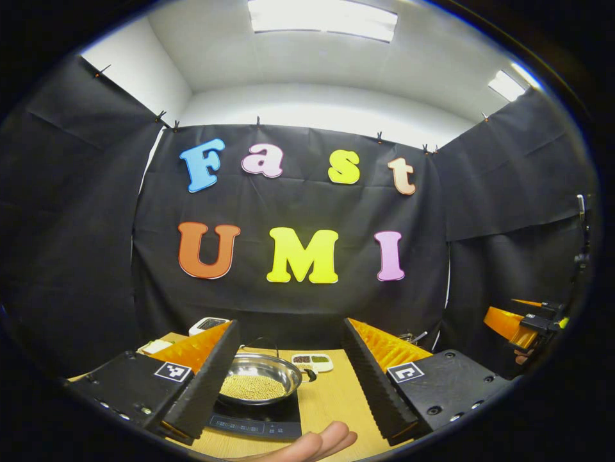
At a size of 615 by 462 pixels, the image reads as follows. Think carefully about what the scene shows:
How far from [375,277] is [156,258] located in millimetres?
1104

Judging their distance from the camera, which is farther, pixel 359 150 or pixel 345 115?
pixel 345 115

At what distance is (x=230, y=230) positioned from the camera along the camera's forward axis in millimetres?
920

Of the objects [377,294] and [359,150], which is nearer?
[377,294]

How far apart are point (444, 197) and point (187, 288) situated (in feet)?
5.249

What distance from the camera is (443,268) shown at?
98.4cm

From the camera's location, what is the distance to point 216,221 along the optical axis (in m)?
0.924

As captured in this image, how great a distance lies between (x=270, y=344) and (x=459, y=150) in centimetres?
171.4

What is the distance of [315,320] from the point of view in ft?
2.976

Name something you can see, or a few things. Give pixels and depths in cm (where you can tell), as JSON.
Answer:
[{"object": "induction cooktop", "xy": [257, 420]}, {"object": "pot", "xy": [259, 380], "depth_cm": 44.7}, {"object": "small white tray", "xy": [311, 362], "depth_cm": 63.6}, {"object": "wooden table", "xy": [330, 398]}]

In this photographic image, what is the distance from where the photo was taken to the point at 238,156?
1.025m

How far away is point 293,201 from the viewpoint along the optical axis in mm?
1013

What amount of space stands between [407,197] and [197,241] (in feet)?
3.908

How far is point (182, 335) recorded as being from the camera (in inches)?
29.46

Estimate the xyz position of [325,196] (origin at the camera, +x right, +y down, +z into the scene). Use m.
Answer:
(0.092, -0.205, 1.044)

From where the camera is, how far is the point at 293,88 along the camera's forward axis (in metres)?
1.695

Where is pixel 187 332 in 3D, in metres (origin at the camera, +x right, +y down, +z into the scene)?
(-0.578, 0.560, 0.759)

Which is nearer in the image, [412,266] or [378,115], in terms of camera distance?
[412,266]
